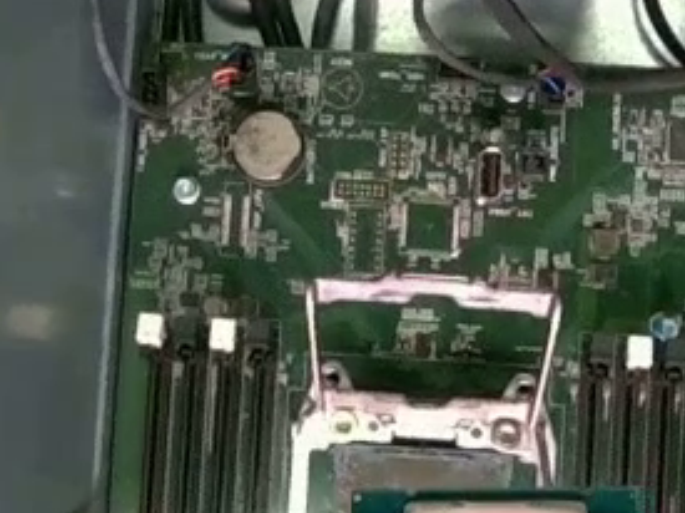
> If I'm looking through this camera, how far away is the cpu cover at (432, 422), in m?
It's roughly 0.28 m from the lens.
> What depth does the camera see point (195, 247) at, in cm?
The camera is 29 cm from point (195, 247).
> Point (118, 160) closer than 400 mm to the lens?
Yes.
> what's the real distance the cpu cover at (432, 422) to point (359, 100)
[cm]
The distance is about 10 cm.
